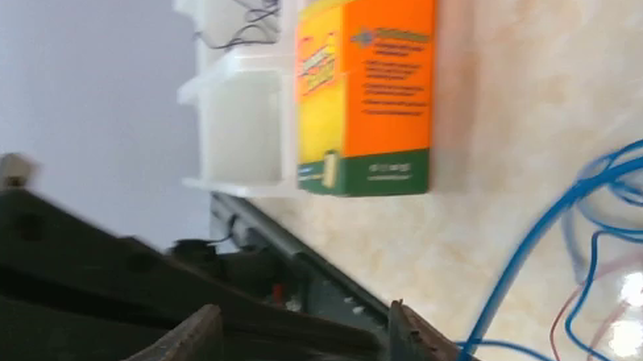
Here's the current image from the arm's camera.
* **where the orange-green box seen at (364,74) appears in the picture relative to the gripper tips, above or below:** Above
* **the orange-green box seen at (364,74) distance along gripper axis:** 7.6 in
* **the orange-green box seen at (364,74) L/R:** Right
